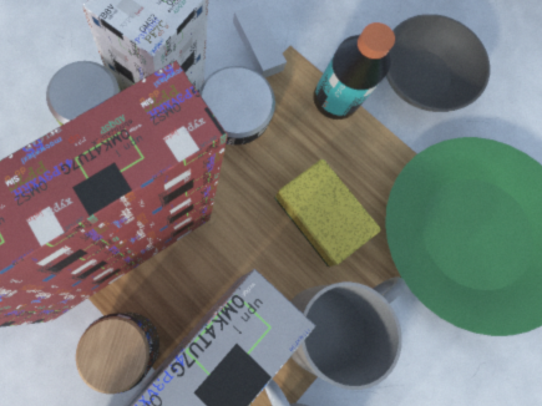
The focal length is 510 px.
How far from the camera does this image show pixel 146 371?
427 mm

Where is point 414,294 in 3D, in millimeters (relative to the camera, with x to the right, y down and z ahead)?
(143, 92, 555)

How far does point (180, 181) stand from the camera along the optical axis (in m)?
0.305

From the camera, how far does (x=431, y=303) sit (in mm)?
557

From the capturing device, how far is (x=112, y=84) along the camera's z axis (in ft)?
1.452

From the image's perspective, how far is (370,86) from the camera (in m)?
0.513

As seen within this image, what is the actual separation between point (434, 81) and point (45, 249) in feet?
1.667

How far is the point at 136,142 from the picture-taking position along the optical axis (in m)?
0.267

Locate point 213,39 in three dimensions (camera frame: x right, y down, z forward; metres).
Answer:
(-0.069, -0.197, 0.598)

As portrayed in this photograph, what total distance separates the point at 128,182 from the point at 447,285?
0.414 metres

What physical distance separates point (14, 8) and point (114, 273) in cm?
35.4

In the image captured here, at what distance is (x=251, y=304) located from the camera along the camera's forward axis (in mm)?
388

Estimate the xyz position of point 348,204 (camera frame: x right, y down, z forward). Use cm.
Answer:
(7.8, 0.1, 54.7)

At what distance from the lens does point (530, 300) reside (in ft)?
1.896

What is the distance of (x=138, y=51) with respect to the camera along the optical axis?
1.261ft
